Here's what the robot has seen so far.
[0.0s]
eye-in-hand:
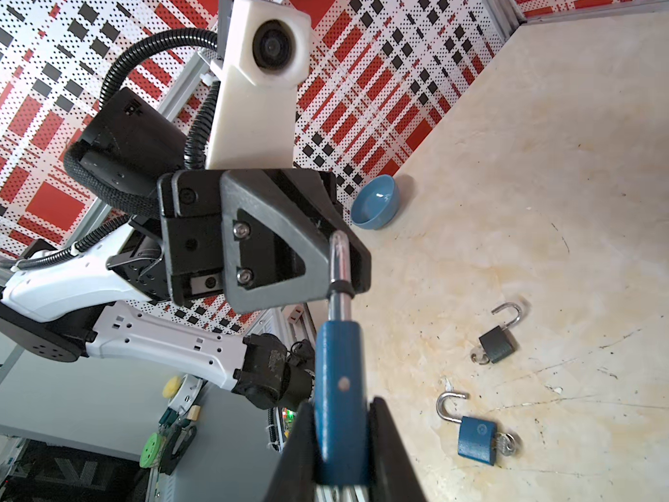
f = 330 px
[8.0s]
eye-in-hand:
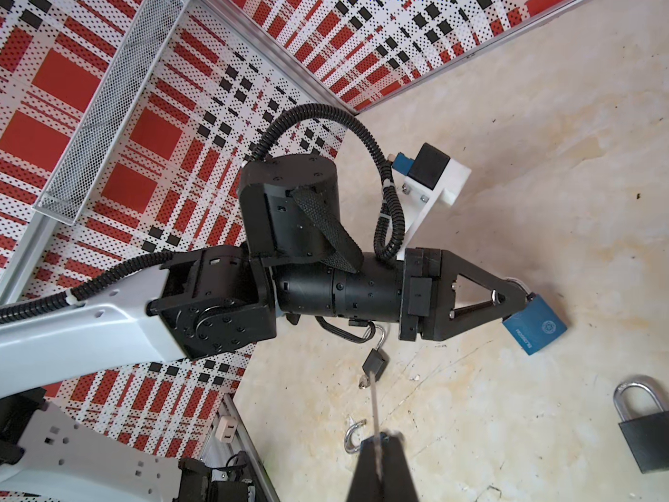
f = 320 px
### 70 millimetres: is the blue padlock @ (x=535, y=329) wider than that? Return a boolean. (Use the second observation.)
false

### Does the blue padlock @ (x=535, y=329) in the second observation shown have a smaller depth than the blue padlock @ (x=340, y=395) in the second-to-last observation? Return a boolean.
false

